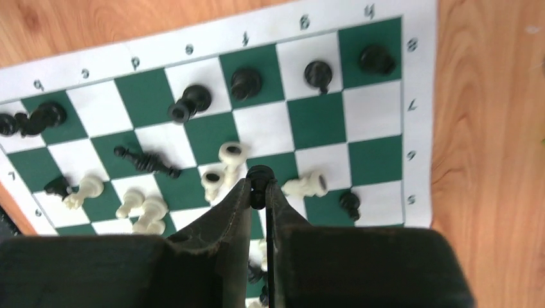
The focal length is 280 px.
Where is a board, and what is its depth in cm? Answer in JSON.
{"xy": [353, 133], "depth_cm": 18.9}
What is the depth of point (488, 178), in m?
0.20
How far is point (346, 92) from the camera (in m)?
0.18
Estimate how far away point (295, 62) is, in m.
0.17
